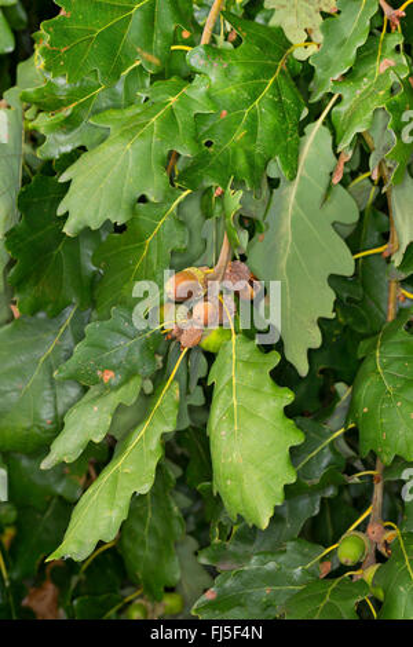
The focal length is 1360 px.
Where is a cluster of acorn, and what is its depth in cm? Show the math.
Pixel: (204, 304)
Endpoints: (175, 337), (240, 262)
Size in pixels = √((240 − 175)² + (337 − 262)²) = 99 px
Real size ≈ 4.0 cm
Depth = focal length × real size ÷ size in pixels = 1360 × 4.0 ÷ 99 = 54.9 cm
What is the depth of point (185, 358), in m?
0.590
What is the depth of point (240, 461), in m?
0.520
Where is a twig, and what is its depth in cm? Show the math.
Pixel: (391, 315)
Endpoints: (366, 567), (387, 6)
Size in pixels = √((387 − 366)² + (567 − 6)²) = 561 px
Real size ≈ 25.4 cm
Depth = focal length × real size ÷ size in pixels = 1360 × 25.4 ÷ 561 = 61.6 cm
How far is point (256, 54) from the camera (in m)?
0.533
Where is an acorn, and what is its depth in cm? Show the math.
Pixel: (186, 284)
Endpoints: (167, 296), (207, 269)
Size in pixels = √((207 − 167)² + (296 − 269)²) = 48 px
Real size ≈ 1.9 cm
Depth = focal length × real size ÷ size in pixels = 1360 × 1.9 ÷ 48 = 53.8 cm
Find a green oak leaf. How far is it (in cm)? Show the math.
Pixel: (306, 245)
Endpoints: (298, 369), (317, 124)
Size in pixels = √((317 − 298)² + (369 − 124)²) = 246 px
Real size ≈ 10.2 cm
Depth = focal length × real size ÷ size in pixels = 1360 × 10.2 ÷ 246 = 56.4 cm
